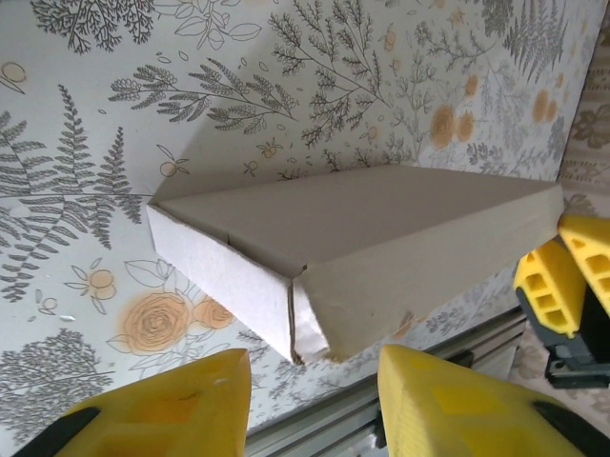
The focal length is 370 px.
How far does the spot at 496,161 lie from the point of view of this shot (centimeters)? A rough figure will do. 43
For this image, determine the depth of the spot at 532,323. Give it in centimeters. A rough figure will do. 24
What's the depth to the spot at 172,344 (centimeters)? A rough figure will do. 23
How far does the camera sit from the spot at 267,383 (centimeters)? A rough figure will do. 29
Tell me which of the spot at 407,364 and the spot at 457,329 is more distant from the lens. spot at 457,329
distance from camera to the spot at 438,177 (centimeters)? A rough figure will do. 23
